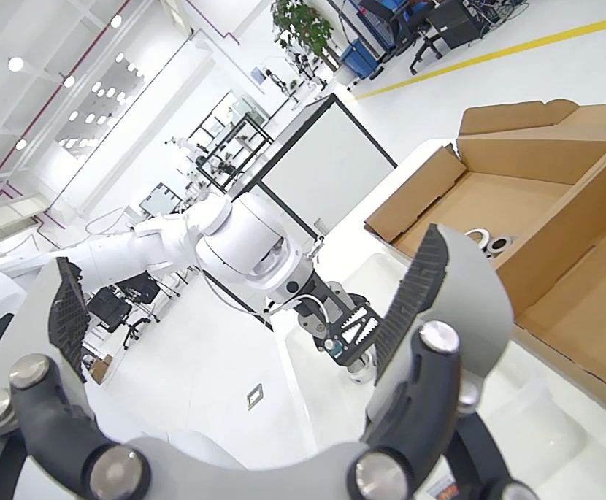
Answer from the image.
How much distance separates the camera from the surface at x=182, y=329 (metres)? Leave out the unit.
=> 3.80
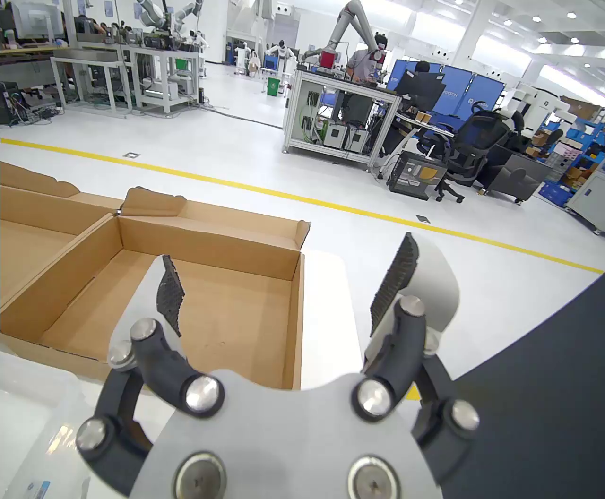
How much distance separates the camera from the surface at x=239, y=165 (metres)? Leave out the unit.
=> 2.36
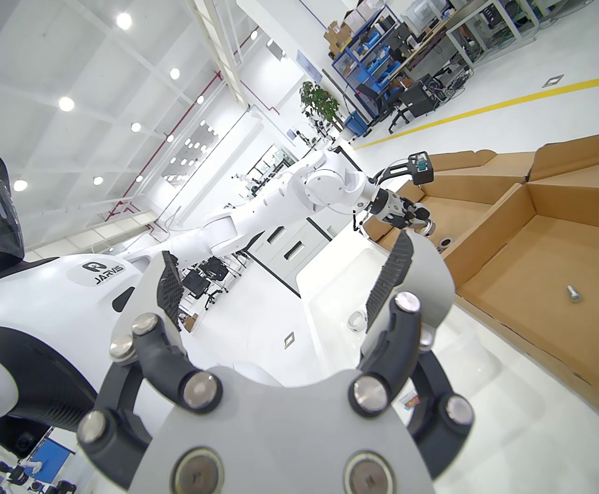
How much distance separates the camera from the surface at x=138, y=140 (metres)? Leave out the unit.
=> 4.78
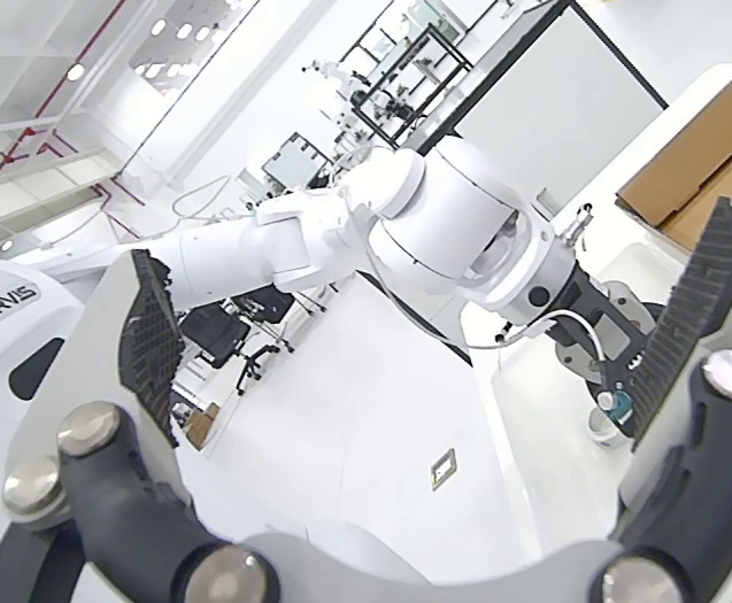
How much distance separates the camera from the surface at x=488, y=504 (metres)? Leave out the unit.
=> 1.78
